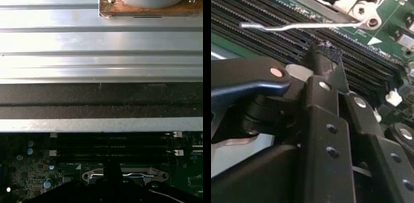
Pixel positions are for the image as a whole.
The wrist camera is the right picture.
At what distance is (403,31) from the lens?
18.7 centimetres

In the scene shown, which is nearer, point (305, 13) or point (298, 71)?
point (298, 71)

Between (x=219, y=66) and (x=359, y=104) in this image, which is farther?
(x=359, y=104)

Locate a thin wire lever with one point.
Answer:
[297, 27]

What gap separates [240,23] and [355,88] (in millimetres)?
86

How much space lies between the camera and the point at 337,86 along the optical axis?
0.13 metres

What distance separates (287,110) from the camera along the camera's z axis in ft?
0.37

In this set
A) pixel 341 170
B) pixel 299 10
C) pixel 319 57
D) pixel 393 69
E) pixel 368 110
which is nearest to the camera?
pixel 341 170

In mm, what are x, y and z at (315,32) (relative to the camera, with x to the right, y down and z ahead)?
(2, -41, 187)

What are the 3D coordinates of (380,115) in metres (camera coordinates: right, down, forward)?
(0.044, 0.009, 0.214)

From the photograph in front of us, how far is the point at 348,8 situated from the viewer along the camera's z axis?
17.4 centimetres

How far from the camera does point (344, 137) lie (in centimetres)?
9.4

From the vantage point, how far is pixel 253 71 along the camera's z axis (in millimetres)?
109

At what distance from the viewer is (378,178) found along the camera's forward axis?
8.8 cm

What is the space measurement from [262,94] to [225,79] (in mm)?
16

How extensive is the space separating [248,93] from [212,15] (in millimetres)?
100

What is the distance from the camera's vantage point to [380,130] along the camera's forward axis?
0.376 ft
